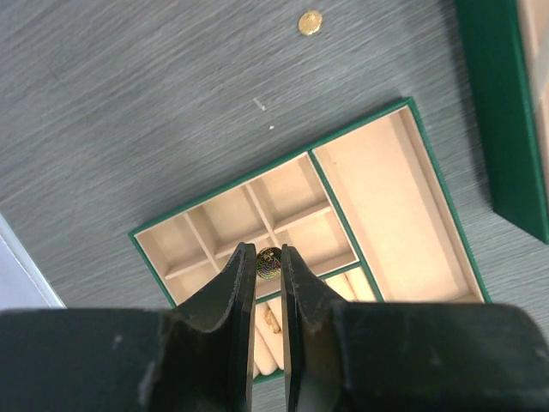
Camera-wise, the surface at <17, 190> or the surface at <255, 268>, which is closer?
surface at <255, 268>
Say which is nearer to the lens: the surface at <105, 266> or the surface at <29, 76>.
surface at <29, 76>
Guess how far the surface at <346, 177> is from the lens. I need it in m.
0.232
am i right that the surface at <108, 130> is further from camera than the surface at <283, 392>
no
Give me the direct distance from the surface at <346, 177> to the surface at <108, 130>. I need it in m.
0.180
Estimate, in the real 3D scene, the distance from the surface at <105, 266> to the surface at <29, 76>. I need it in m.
0.158
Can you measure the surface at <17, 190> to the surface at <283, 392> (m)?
0.287
